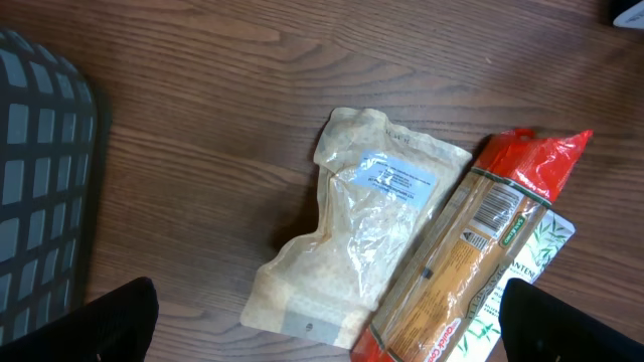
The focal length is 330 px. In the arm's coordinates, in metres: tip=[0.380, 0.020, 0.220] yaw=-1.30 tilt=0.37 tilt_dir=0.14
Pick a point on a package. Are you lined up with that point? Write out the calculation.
Package: pixel (392, 169)
Spot straight below the gripper: (310, 195)
Offset right in the image ~ 0.070 m
Offset up in the image ~ 0.028 m
Image right, in the arm's axes = (cos(yaw), sin(yaw)) = (cos(-1.30), sin(-1.30)) = (0.267, -0.964)
Image up, in the arm's axes = (-sin(yaw), cos(yaw)) = (0.964, 0.267)
Move = offset right * image right + offset up * image up = 0.070 * (0.267, -0.964) + 0.028 * (0.964, 0.267) = (0.046, -0.060) m
Goal = tip + move = (0.380, 0.020) + (0.046, -0.060) = (0.426, -0.040) m
Distance to move = sqrt(0.046**2 + (-0.060)**2) = 0.076 m
Lined up (within 0.02 m)? 0.076 >= 0.02, so no
